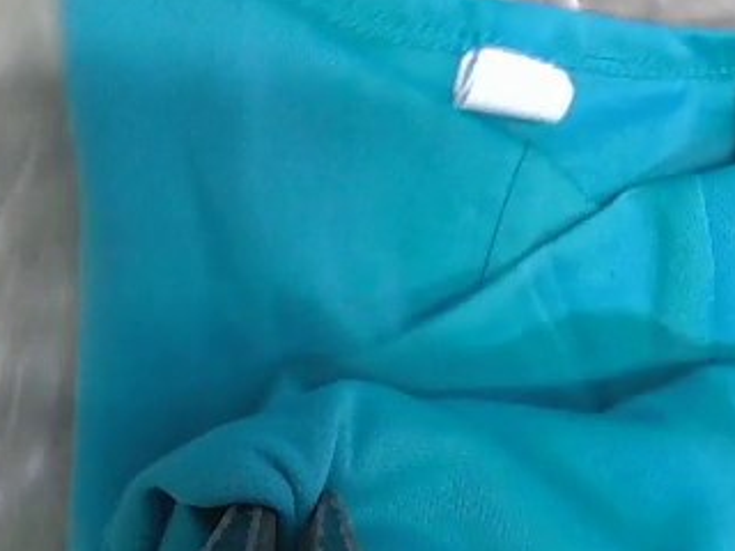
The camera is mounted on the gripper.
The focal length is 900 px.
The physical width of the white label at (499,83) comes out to 13 mm.
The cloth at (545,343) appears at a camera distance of 216 mm.
